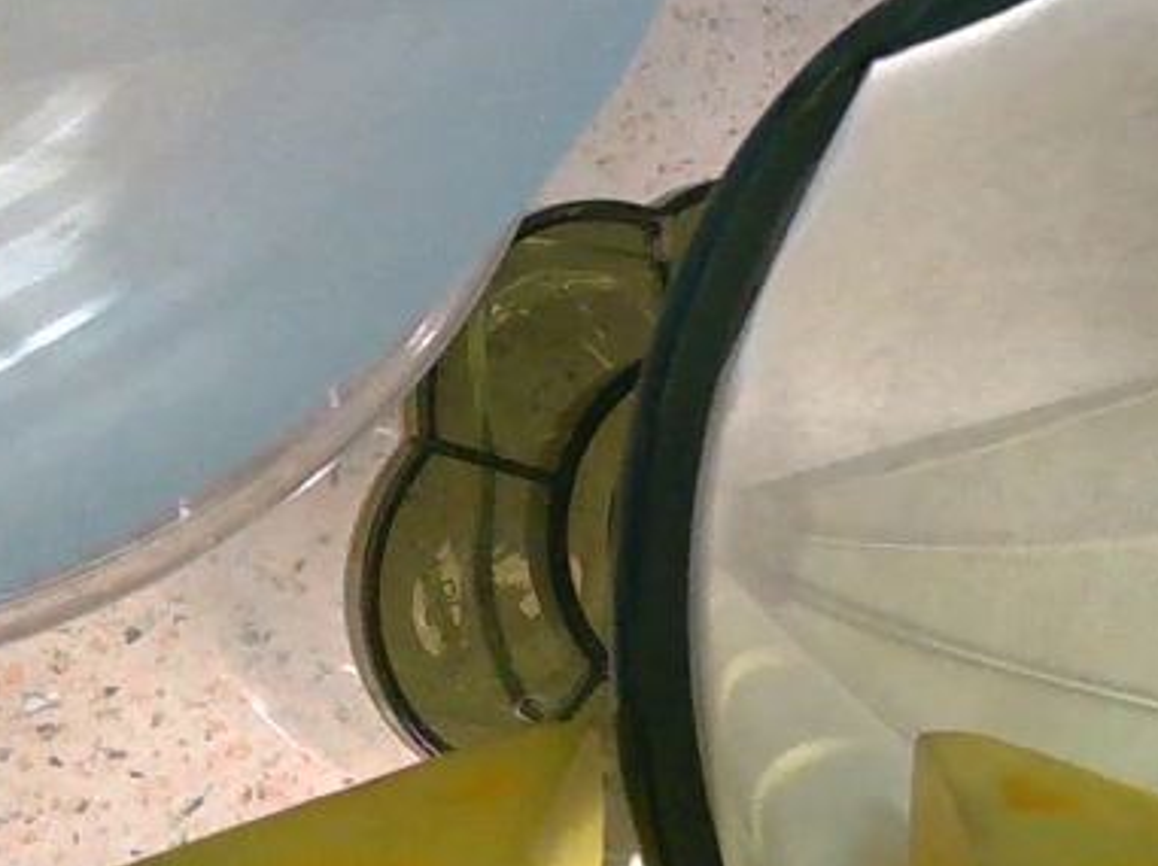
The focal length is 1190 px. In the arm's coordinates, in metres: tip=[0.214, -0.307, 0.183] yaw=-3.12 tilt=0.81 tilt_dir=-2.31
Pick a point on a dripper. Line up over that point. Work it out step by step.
Dripper: pixel (670, 545)
Where the gripper would land: (472, 677)
Offset right in the picture: about -0.018 m (measured parallel to the ground, though from here the point appears right of the landing spot)
Offset up in the picture: about 0.020 m
Picture right, in the arm's axes = (cos(yaw), sin(yaw)) = (cos(-3.12), sin(-3.12)) = (-1.000, -0.022)
Picture up, in the arm's axes = (-sin(yaw), cos(yaw)) = (0.022, -1.000)
Move = offset right * picture right + offset up * picture up = -0.018 * (-1.000, -0.022) + 0.020 * (0.022, -1.000) = (0.018, -0.020) m
Target = tip + move = (0.214, -0.307) + (0.018, -0.020) = (0.232, -0.327) m
Distance to move = sqrt(0.018^2 + (-0.020)^2) = 0.027 m
Already lined up (within 0.02 m)? 0.027 >= 0.02, so no
